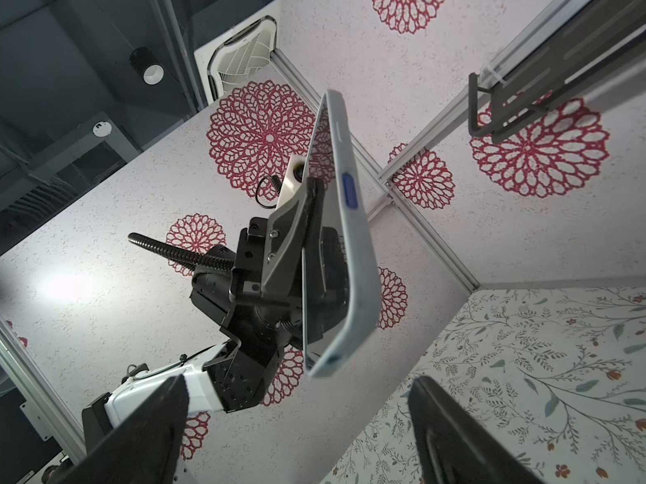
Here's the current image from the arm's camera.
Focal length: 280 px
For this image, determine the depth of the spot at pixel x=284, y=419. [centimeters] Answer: About 73.9cm.
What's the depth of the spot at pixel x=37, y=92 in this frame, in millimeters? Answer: About 2129mm.
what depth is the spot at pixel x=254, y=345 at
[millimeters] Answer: About 291mm.
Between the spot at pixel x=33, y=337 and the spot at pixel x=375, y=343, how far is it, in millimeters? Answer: About 901mm.
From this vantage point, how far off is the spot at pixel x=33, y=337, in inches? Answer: About 25.2in.
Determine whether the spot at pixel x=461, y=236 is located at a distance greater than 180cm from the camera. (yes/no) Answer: No.
